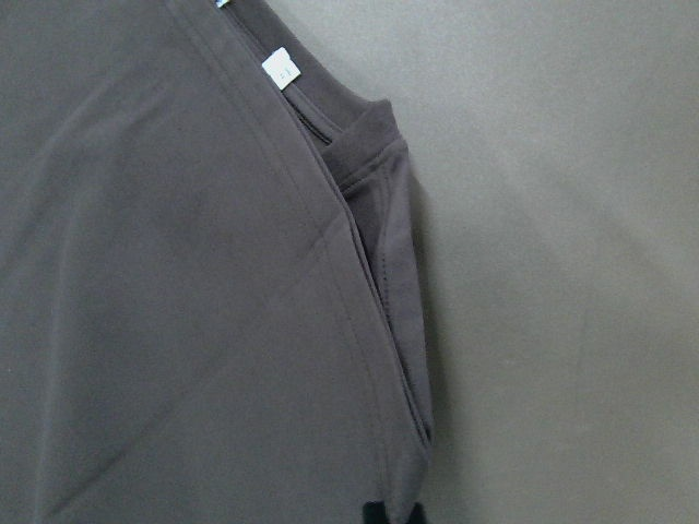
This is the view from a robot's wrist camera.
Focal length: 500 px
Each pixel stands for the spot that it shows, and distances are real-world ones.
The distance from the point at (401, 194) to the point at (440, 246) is 2.7 centimetres.
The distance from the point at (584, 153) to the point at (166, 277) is 19.9 centimetres.
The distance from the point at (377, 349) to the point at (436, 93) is 11.0 centimetres.
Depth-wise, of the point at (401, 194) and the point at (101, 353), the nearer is the point at (401, 194).
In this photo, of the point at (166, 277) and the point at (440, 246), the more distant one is the point at (166, 277).
